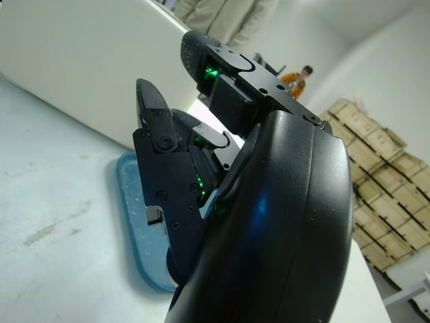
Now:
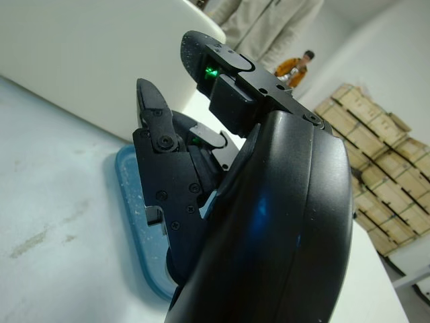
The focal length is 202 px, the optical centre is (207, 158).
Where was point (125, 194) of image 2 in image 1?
[125, 196]
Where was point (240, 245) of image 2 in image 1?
on the gripper
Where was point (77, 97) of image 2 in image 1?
[86, 108]
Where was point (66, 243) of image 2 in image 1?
[72, 235]
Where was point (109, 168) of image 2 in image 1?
[111, 172]
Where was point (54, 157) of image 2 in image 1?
[63, 160]
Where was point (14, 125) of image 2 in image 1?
[29, 131]
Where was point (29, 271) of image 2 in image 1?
[39, 258]
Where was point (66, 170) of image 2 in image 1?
[73, 172]
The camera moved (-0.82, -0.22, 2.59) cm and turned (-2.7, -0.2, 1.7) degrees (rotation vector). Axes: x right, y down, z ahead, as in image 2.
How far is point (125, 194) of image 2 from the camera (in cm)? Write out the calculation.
Same point in image 1: (125, 196)
Lens distortion: small
Without the rotation = (125, 196) rotated by (2.7, 0.2, -1.7) degrees = (127, 189)
Parallax in y = 189 − 194 = -5 px, too small to triangulate
Depth ≈ 20.9 cm
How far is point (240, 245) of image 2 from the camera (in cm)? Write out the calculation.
Same point in image 1: it moves with the camera, so can't triangulate
Depth ≈ 5.0 cm
